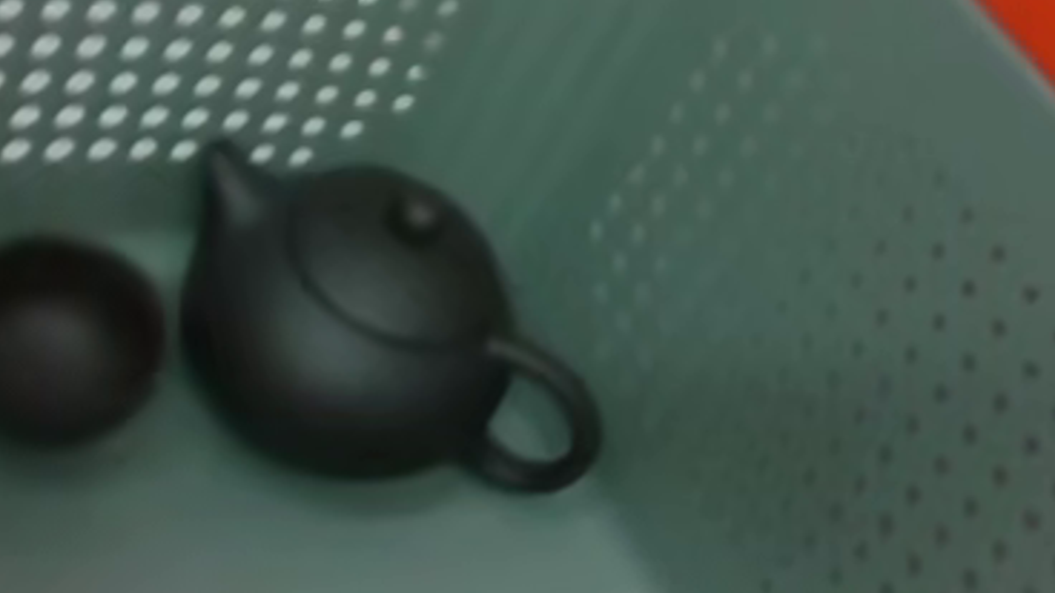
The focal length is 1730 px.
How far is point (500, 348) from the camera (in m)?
0.420
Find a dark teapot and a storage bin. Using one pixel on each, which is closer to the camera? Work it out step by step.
Dark teapot: pixel (356, 345), depth ≈ 39.8 cm
Storage bin: pixel (987, 342), depth ≈ 35.6 cm
Depths: 35.6 < 39.8
Closer to the camera: storage bin
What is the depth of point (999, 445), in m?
0.354
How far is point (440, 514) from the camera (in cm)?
42.9
